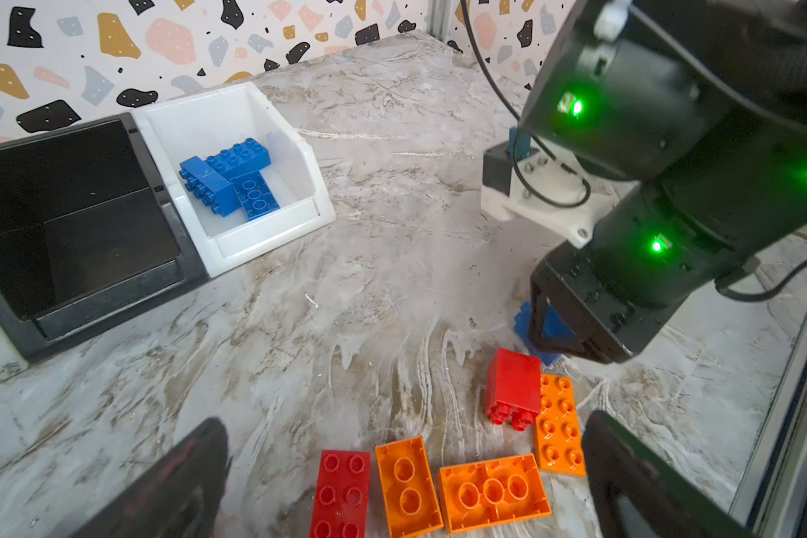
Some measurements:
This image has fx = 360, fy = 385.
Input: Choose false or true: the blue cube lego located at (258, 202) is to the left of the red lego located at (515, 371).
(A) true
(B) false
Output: (A)
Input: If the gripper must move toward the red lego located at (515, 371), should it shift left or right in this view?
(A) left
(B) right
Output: (B)
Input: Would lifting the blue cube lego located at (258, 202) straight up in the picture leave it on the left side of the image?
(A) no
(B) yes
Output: (B)
